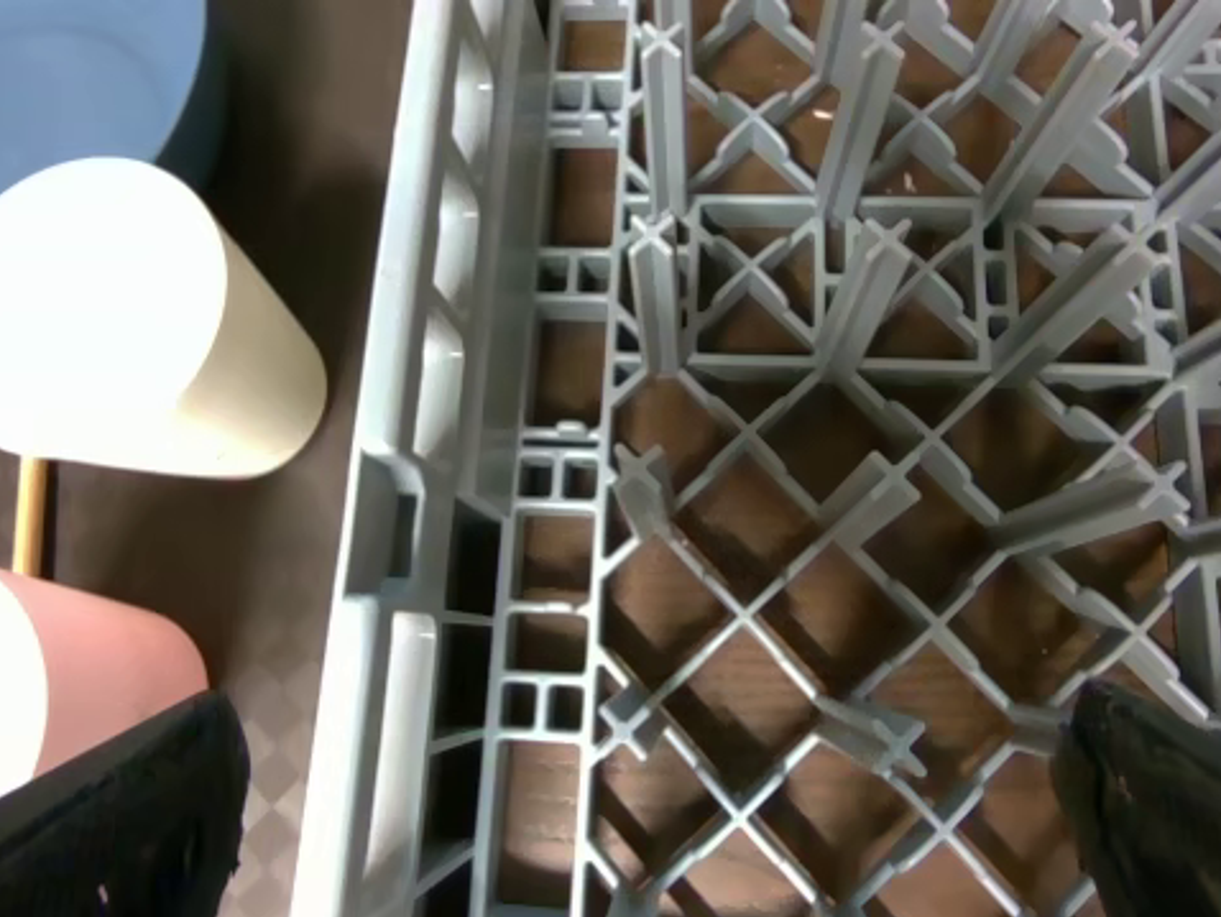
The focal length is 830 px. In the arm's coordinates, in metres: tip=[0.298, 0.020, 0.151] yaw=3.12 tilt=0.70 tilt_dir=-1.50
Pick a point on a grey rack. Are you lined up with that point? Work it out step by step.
Grey rack: at (471, 384)
Spot straight below the gripper: (679, 715)
Offset right in the image ≈ -0.052 m
Offset up in the image ≈ 0.083 m
Image right, in the arm's axes = (cos(yaw), sin(yaw)) = (cos(3.12), sin(3.12)) = (-1.000, 0.022)
Image up, in the arm's axes = (-sin(yaw), cos(yaw)) = (-0.022, -1.000)
Move = offset right * image right + offset up * image up = -0.052 * (-1.000, 0.022) + 0.083 * (-0.022, -1.000) = (0.050, -0.084) m
Target = tip + move = (0.298, 0.020) + (0.050, -0.084) = (0.348, -0.064) m
Length of the move = sqrt(0.050^2 + (-0.084)^2) = 0.098 m
Lined up (within 0.02 m)? 0.098 >= 0.02, so no
